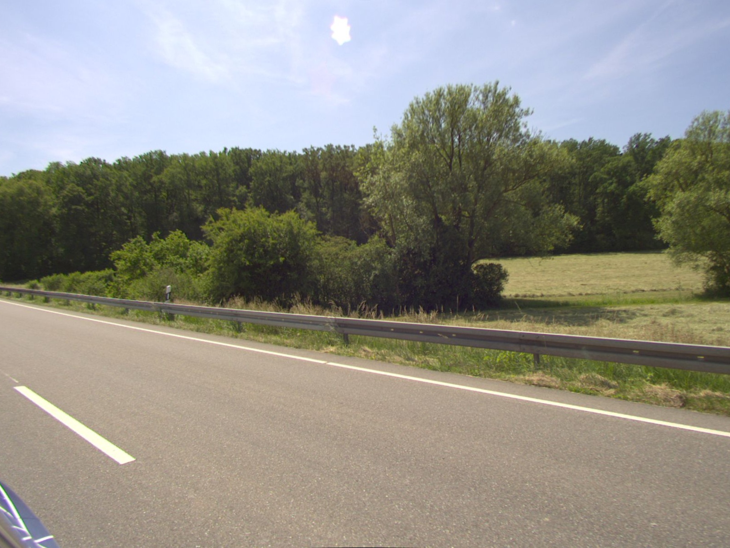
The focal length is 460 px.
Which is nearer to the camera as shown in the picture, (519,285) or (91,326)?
(91,326)

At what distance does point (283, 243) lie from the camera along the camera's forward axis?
1019 inches

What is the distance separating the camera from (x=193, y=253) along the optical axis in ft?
131

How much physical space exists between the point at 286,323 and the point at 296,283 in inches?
651

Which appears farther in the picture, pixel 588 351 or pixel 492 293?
pixel 492 293

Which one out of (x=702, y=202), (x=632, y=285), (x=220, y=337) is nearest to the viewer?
(x=220, y=337)

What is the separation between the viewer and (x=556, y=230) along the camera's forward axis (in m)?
29.8

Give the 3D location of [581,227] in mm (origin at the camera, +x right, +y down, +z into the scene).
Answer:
(13671, -2828, 28551)

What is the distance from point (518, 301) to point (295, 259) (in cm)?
1549

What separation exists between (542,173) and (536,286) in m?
19.2

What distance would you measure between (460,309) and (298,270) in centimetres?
1070

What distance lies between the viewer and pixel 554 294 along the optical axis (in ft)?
112

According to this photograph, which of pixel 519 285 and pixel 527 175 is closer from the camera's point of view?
pixel 527 175

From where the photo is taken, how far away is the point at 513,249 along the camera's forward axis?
29151mm

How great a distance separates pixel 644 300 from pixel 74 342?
31.9 meters

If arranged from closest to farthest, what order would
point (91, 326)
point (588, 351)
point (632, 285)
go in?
1. point (588, 351)
2. point (91, 326)
3. point (632, 285)

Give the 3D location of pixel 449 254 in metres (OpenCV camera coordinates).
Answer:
(5.25, -1.17, 28.20)

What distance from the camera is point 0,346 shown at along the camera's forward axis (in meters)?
10.4

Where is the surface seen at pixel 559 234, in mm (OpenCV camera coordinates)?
(12771, -2492, 29776)

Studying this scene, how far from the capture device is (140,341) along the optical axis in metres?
10.8

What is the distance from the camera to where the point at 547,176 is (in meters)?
26.1

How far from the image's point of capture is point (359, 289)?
93.5 feet

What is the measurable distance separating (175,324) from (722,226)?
1329 inches
